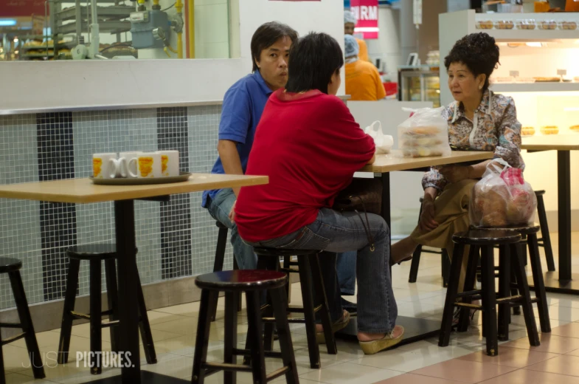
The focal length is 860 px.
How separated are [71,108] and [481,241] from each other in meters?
2.26

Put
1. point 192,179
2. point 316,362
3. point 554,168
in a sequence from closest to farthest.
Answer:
1. point 192,179
2. point 316,362
3. point 554,168

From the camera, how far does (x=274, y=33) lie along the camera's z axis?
13.8ft

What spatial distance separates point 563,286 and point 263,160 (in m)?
2.53

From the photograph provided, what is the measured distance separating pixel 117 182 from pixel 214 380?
1.13 metres

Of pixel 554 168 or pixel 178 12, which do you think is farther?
pixel 554 168

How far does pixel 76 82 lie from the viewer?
4664mm

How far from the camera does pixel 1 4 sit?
14.8 ft

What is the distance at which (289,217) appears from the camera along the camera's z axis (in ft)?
11.8

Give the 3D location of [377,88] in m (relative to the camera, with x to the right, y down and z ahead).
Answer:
(0.80, -0.94, 7.80)

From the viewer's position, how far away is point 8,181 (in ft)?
14.6

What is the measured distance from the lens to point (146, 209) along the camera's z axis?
197 inches

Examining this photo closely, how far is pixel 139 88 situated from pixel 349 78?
3071 millimetres

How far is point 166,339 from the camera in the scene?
439 cm

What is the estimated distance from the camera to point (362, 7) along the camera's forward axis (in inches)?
493

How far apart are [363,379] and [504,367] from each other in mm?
629

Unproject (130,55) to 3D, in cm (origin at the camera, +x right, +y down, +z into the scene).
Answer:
(-92, -79, 496)

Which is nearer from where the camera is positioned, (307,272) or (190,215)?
(307,272)

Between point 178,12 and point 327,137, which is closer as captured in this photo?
point 327,137

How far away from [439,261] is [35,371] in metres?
3.52

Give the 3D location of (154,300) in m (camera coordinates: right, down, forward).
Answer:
(-0.80, 0.64, 5.10)

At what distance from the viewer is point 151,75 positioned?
4.97 m

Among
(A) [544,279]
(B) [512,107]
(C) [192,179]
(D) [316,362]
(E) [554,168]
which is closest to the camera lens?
(C) [192,179]
